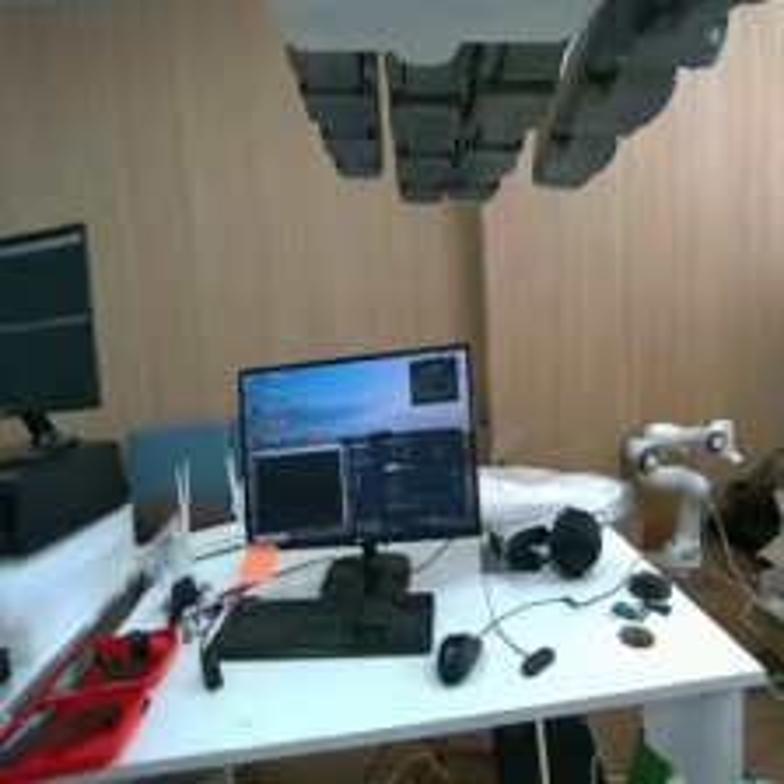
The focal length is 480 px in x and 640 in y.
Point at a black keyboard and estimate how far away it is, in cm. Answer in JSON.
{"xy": [404, 624], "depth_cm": 93.2}
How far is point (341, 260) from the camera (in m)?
2.75
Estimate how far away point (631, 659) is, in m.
0.80
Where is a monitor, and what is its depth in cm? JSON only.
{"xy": [358, 449], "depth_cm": 110.1}
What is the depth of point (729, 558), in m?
2.64
